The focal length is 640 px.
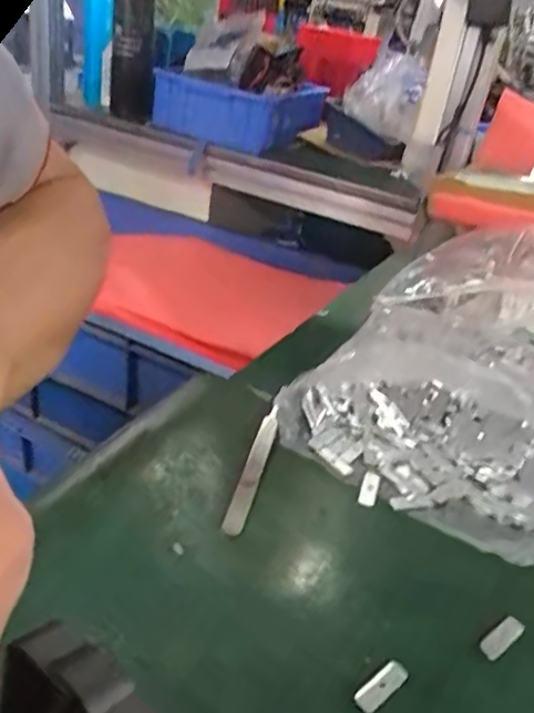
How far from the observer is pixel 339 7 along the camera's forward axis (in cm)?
204.7

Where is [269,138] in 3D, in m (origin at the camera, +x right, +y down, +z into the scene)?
(0.004, -0.316, 0.941)

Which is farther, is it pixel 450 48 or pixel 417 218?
pixel 417 218

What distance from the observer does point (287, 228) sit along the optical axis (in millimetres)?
1021

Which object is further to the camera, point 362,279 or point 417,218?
point 362,279

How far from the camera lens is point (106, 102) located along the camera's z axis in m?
1.029

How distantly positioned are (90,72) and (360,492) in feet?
3.025

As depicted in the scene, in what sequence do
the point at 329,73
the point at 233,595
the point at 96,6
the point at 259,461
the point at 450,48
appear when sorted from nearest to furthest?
the point at 233,595, the point at 259,461, the point at 450,48, the point at 96,6, the point at 329,73

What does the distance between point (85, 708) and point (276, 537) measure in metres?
0.158

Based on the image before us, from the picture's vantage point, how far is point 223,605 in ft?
0.895

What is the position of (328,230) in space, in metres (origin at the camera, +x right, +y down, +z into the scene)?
(0.094, -0.192, 0.987)

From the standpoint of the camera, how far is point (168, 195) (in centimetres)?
105.8

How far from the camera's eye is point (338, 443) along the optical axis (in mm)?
378

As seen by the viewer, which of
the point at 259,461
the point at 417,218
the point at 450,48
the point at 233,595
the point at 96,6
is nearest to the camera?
the point at 233,595

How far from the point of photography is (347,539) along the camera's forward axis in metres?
0.305

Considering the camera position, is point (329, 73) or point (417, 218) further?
point (329, 73)

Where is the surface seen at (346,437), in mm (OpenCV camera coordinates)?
(47, 49, 383)

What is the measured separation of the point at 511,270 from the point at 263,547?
0.360 metres

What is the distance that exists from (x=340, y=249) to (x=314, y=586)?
76.2 centimetres

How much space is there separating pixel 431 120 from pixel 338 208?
17.9 centimetres

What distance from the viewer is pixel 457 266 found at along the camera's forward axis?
55.8cm

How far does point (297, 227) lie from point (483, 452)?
27.28 inches

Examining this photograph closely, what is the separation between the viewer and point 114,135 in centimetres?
103.9
